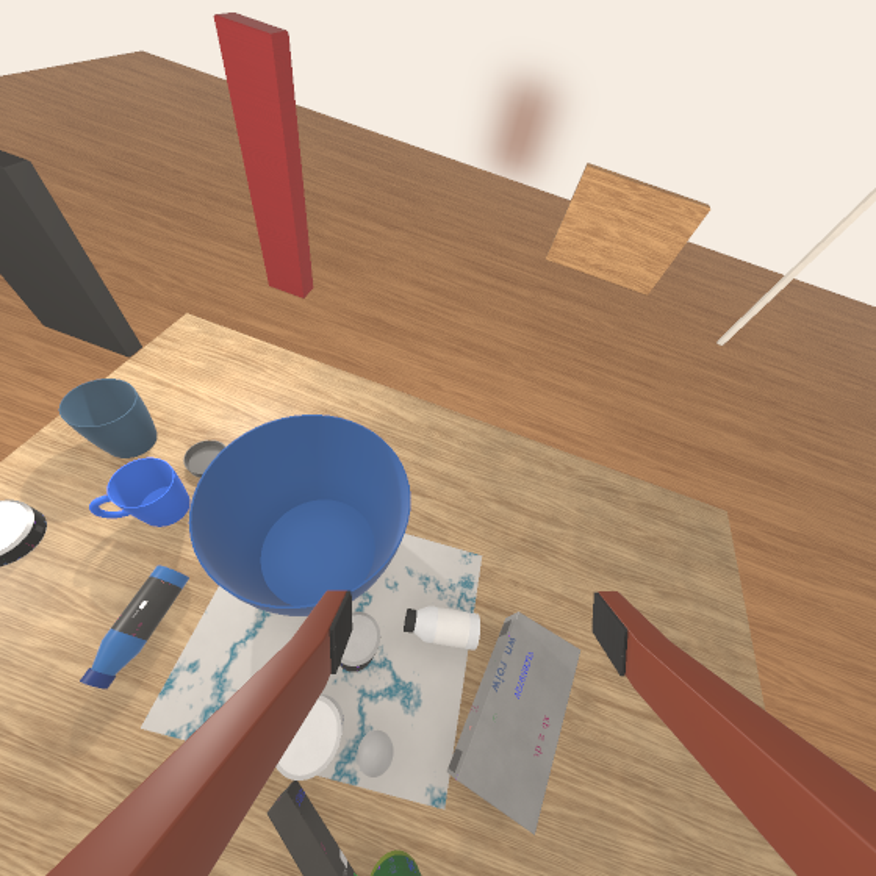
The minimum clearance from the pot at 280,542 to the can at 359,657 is 1.1 centimeters.
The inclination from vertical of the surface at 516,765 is 90 deg.
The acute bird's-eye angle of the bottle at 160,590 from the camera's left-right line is 74 deg.
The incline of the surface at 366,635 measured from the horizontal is 0 deg.
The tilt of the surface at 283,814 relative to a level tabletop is 0 deg.
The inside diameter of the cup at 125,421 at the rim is 8.9 centimeters.
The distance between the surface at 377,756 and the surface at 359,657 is 13.2 centimeters.
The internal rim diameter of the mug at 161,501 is 7.4 centimeters.
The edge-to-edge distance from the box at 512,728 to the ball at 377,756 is 7.1 centimeters.
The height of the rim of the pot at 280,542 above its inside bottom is 19.1 centimeters.
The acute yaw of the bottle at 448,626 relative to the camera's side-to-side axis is 7 deg.
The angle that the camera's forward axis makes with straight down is 36 deg.
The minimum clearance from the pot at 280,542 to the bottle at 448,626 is 6.5 centimeters.
